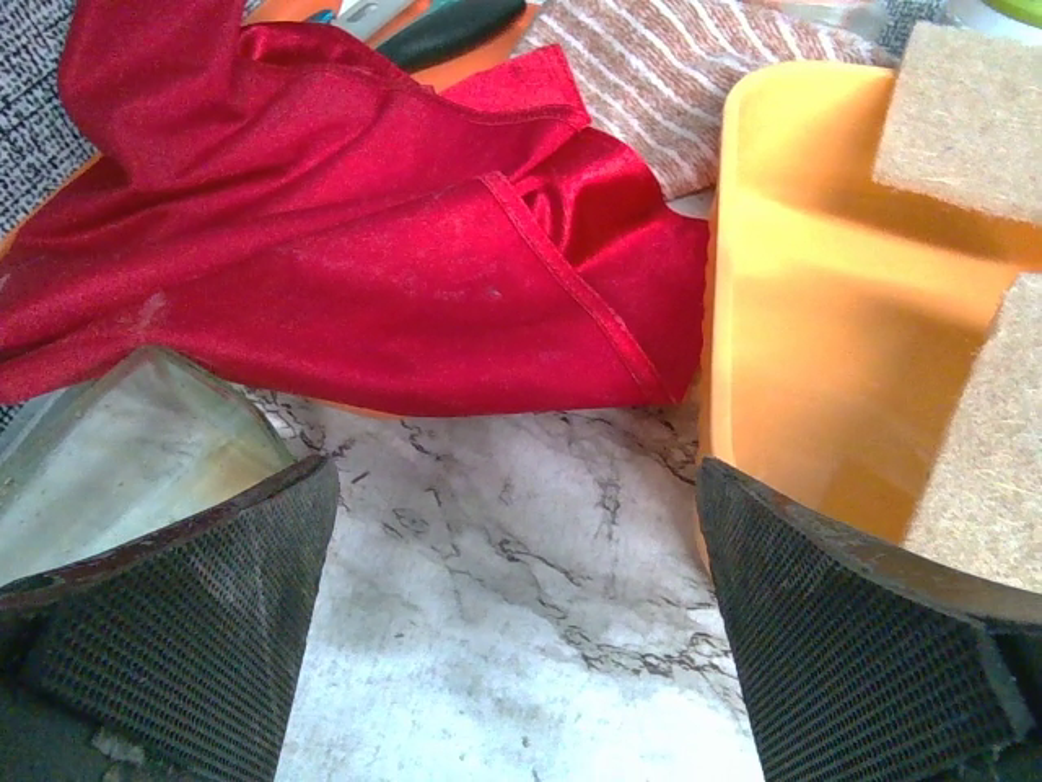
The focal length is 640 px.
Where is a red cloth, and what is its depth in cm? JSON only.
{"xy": [313, 224], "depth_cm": 25.4}
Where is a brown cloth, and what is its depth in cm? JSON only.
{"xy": [656, 64], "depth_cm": 30.8}
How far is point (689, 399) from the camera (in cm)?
25.3
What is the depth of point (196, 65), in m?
0.299
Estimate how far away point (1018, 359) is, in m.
0.180
